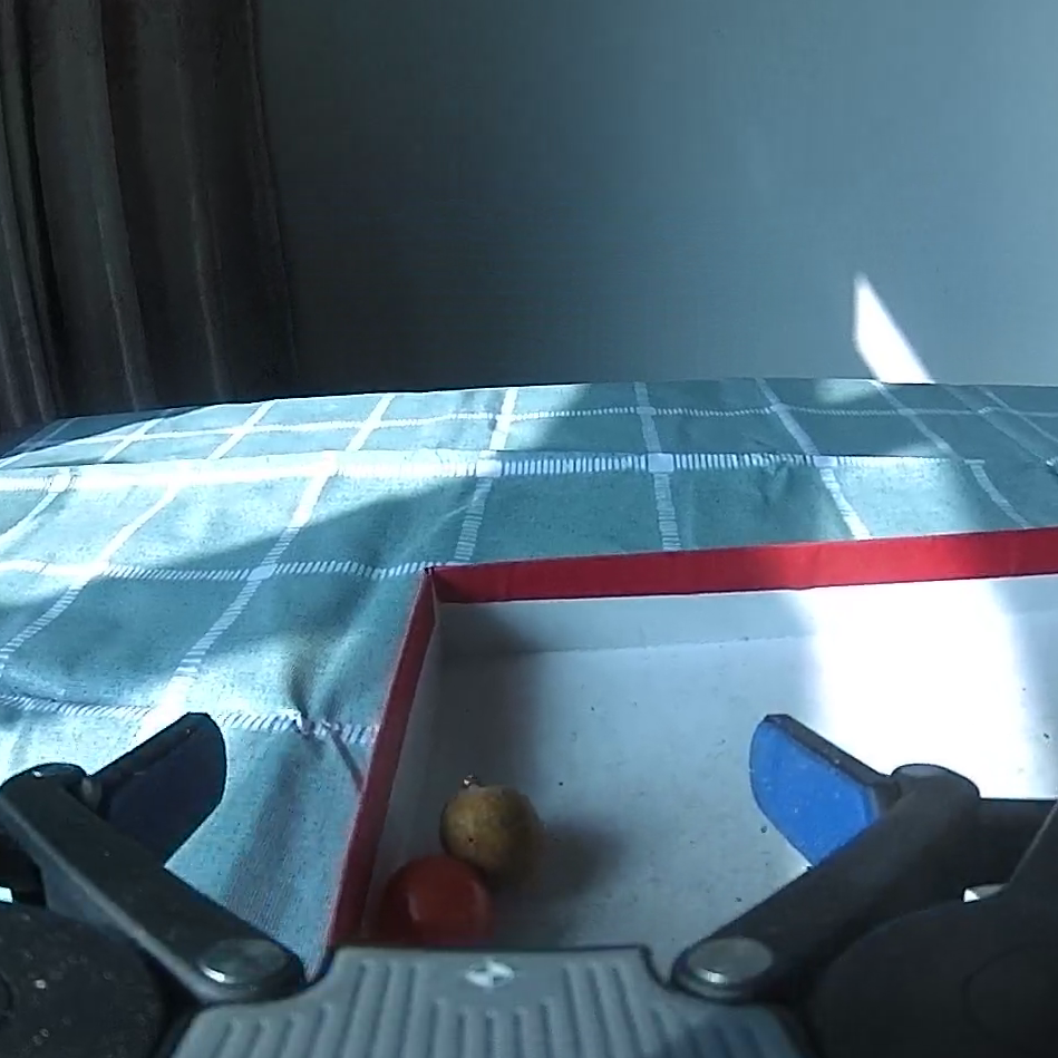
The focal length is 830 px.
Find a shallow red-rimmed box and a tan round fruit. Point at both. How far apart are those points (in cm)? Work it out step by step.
Shallow red-rimmed box: at (792, 564), depth ≈ 28.2 cm
Tan round fruit: at (488, 822), depth ≈ 18.8 cm
Offset in the image plane ≈ 12.1 cm
Depth offset = 28.2 − 18.8 = 9.4 cm
Distance = √(offset in the image plane² + depth offset²) = √(12.1² + 9.4²) = 15.3 cm
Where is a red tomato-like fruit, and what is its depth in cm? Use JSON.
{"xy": [435, 898], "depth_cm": 16.9}
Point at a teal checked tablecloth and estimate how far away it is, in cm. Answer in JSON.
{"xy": [177, 571], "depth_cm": 37.3}
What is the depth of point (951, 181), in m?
0.872
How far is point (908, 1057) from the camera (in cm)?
4.4
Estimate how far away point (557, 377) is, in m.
1.190
